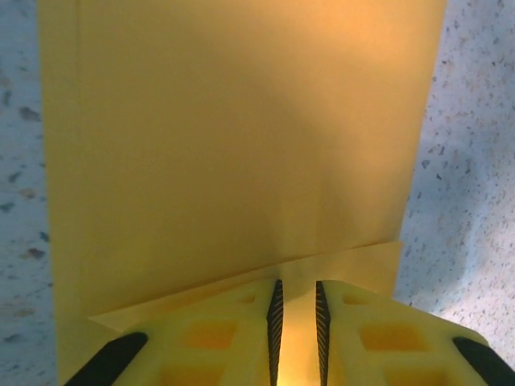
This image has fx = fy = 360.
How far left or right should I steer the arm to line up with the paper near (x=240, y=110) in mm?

13 millimetres to the left

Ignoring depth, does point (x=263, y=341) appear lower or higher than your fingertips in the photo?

lower

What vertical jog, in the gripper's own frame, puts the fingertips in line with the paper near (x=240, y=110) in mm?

48 millimetres up

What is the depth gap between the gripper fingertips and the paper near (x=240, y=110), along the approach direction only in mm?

~6 millimetres

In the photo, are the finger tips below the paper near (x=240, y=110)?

yes

